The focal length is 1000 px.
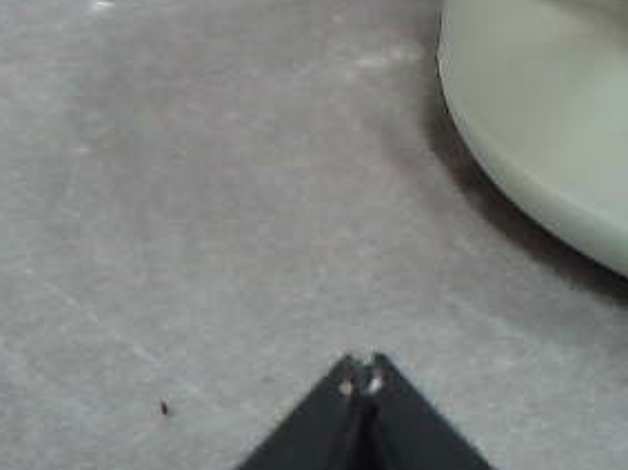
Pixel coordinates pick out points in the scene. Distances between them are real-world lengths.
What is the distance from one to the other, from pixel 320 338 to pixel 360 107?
0.130m

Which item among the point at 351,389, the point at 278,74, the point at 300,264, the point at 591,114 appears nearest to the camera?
the point at 351,389

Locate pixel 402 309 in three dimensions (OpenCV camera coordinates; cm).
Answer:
(2.6, 2.2, 29.7)

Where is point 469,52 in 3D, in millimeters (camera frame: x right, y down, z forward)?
(48, -56, 304)

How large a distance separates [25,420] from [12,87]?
179 millimetres

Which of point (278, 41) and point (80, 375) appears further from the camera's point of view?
point (278, 41)

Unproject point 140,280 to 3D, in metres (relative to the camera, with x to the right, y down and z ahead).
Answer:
(-0.052, 0.014, 0.310)

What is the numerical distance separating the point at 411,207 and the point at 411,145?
0.038 meters

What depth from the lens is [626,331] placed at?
289 millimetres

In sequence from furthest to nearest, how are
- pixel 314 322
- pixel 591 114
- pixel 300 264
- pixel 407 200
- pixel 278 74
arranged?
1. pixel 278 74
2. pixel 407 200
3. pixel 300 264
4. pixel 314 322
5. pixel 591 114

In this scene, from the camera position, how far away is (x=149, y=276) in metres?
0.311

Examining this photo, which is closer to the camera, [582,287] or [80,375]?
[80,375]

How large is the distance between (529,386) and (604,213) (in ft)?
0.169

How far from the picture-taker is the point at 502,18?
0.908 feet

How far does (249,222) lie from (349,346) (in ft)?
0.217

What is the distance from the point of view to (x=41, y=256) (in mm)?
319

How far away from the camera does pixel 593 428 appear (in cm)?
26.1

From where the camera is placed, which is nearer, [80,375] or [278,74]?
[80,375]

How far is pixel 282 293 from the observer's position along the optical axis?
0.304 metres

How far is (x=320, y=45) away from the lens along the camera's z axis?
432 mm

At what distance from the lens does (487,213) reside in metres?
0.334

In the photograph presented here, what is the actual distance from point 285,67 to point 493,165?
0.135 m

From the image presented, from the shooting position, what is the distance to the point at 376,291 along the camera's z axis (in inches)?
11.97
